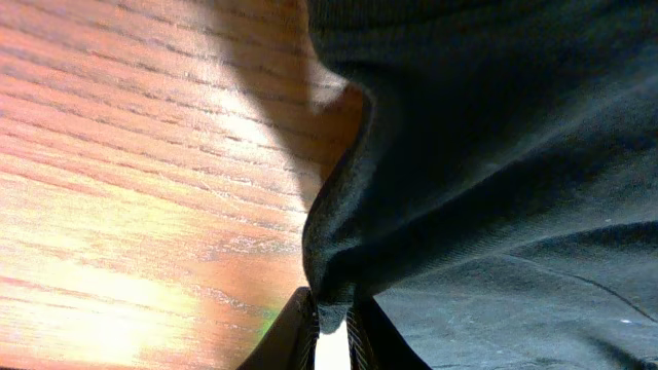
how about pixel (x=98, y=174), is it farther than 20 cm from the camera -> nope
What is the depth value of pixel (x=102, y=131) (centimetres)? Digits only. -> 8.5
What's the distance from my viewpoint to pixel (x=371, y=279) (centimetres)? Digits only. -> 10.6
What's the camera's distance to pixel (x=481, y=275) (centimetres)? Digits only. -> 11.8
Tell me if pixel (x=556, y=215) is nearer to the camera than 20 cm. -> yep
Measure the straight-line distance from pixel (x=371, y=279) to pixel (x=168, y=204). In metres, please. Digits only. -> 0.068
